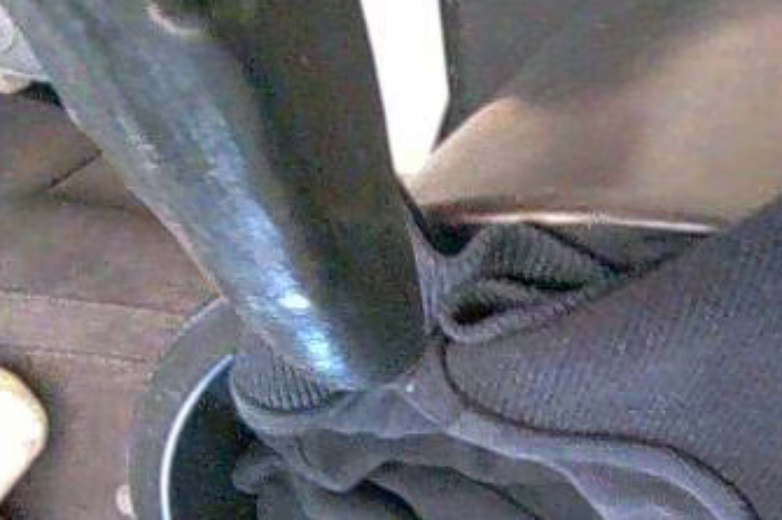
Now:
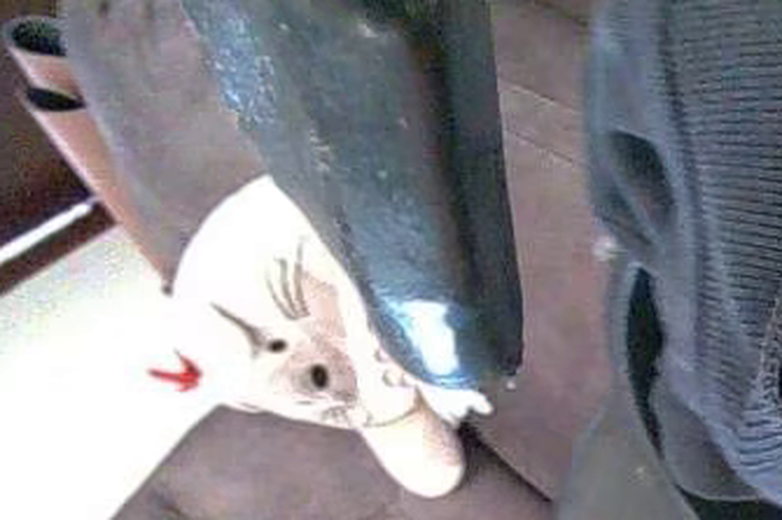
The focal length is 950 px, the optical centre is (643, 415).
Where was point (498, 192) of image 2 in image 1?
on the gripper
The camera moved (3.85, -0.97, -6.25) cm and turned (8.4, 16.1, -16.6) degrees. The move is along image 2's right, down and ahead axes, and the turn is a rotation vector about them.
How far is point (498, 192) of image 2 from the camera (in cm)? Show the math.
In image 1: it moves with the camera, so can't triangulate
Depth by eye ≈ 7.5 cm
